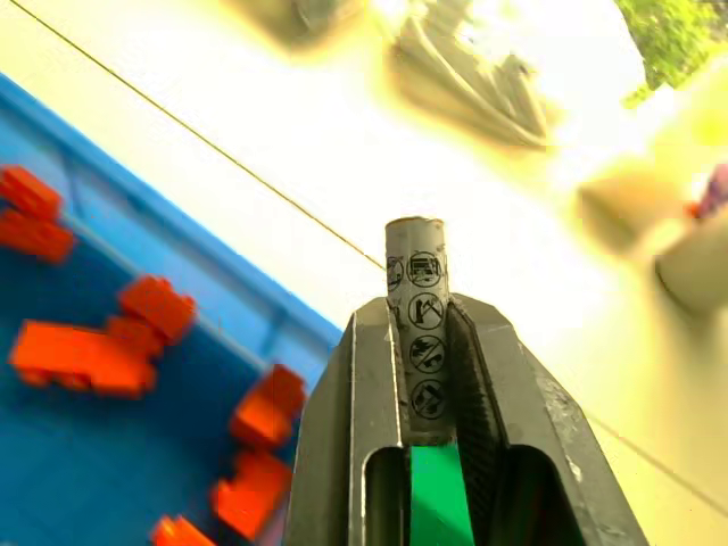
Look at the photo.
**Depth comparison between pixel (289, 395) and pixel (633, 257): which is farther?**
Pixel (633, 257).

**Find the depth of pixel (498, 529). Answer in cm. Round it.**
Roughly 6 cm.

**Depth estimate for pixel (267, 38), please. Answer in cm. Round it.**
Roughly 39 cm.

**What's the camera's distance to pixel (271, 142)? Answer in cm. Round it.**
Roughly 33 cm.

